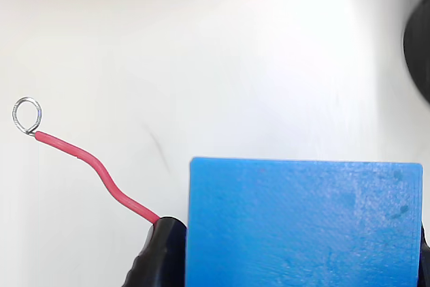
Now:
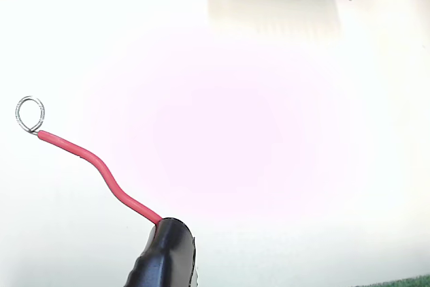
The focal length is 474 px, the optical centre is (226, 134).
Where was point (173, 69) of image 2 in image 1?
out of view
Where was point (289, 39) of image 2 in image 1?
out of view
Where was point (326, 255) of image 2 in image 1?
out of view
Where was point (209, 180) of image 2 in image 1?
out of view
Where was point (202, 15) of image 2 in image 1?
out of view
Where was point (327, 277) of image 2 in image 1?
out of view
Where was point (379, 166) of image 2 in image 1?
out of view
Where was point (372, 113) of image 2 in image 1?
out of view
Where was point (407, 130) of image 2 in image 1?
out of view
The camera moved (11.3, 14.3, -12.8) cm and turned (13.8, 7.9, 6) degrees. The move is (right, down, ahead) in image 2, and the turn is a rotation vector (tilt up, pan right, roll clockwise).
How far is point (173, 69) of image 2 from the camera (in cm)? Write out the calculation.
In image 1: out of view, so can't triangulate
Depth by eye: about 26.6 cm
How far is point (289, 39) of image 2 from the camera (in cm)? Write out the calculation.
In image 1: out of view, so can't triangulate
Depth by eye: about 28.5 cm
